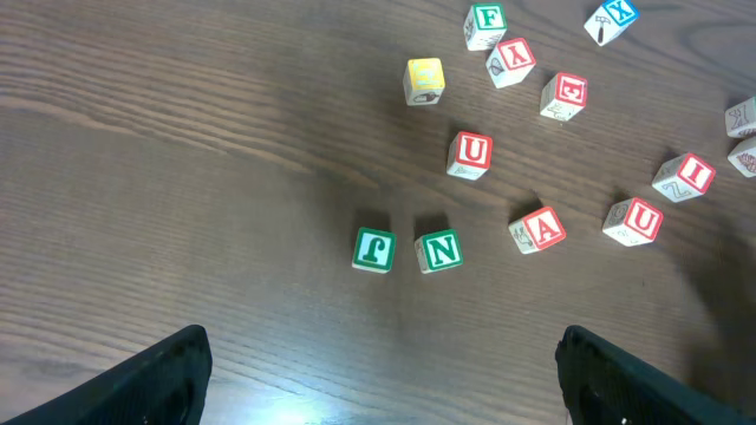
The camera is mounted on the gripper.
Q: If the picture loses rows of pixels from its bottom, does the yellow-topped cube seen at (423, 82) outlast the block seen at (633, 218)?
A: yes
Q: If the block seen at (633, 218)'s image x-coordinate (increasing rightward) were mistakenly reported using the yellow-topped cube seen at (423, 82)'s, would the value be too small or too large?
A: too small
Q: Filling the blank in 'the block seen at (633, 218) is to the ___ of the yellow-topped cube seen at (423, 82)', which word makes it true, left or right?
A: right
